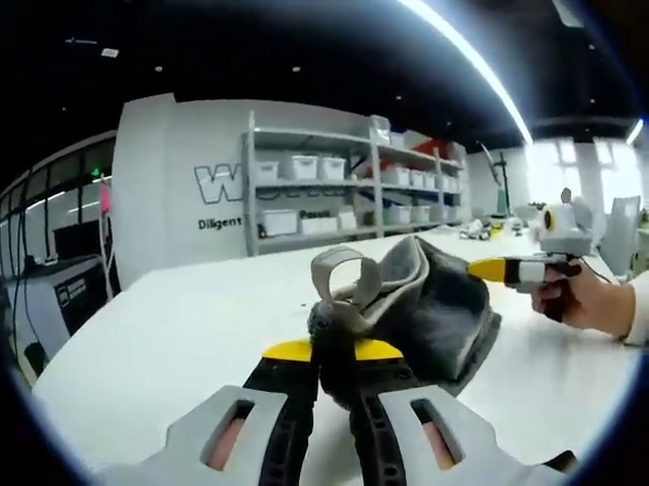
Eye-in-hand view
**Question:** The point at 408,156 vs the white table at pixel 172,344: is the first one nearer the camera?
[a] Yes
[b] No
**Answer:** b

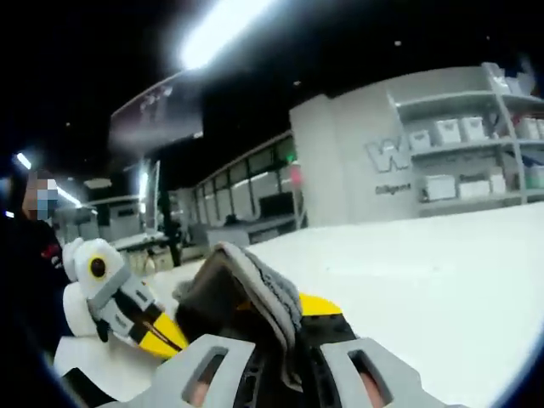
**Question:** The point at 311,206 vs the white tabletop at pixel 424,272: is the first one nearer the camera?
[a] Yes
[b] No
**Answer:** b

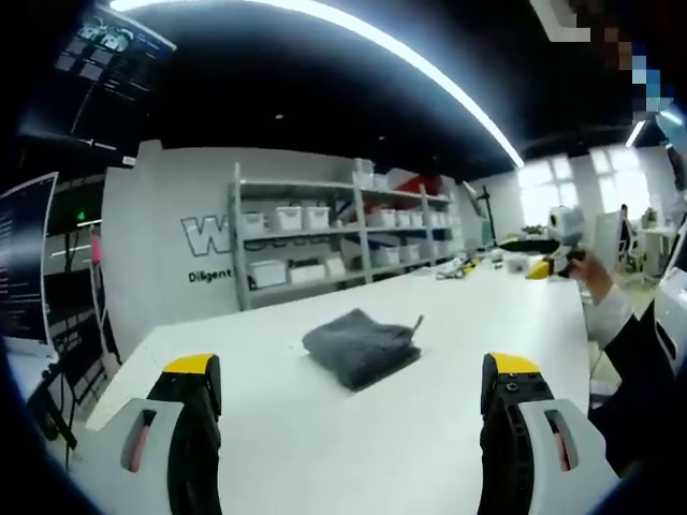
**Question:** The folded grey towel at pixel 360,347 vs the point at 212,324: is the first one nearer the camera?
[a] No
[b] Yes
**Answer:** b

